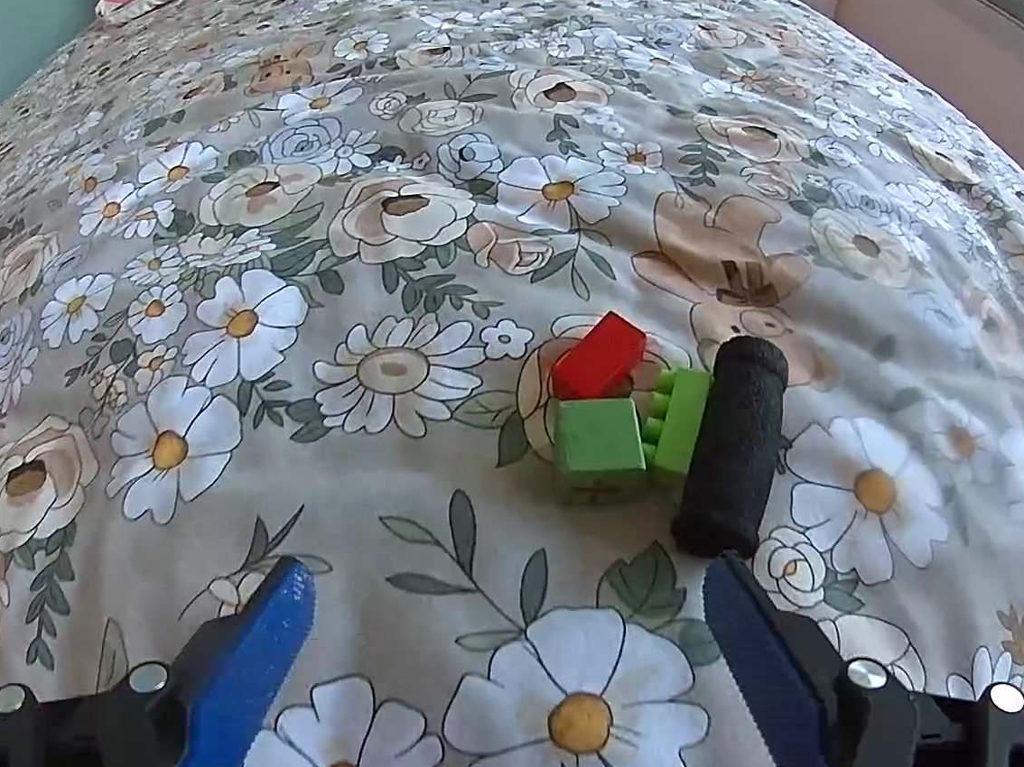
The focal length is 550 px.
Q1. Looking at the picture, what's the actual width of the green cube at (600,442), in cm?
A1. The green cube at (600,442) is approximately 3.0 cm in width.

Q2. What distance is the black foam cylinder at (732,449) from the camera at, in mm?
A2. From the viewpoint of this photo, the black foam cylinder at (732,449) is 186 mm away.

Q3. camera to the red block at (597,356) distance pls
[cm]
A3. The camera is separated from the red block at (597,356) by 22.1 cm.

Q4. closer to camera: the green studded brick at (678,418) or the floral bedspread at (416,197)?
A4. In the depth comparison of the green studded brick at (678,418) and the floral bedspread at (416,197), the closer one is the green studded brick.

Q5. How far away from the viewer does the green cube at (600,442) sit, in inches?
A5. In this image, the depth of the green cube at (600,442) is roughly 7.7 in.

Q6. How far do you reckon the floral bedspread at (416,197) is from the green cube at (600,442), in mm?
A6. The floral bedspread at (416,197) and the green cube at (600,442) sit about 213 mm from each other.

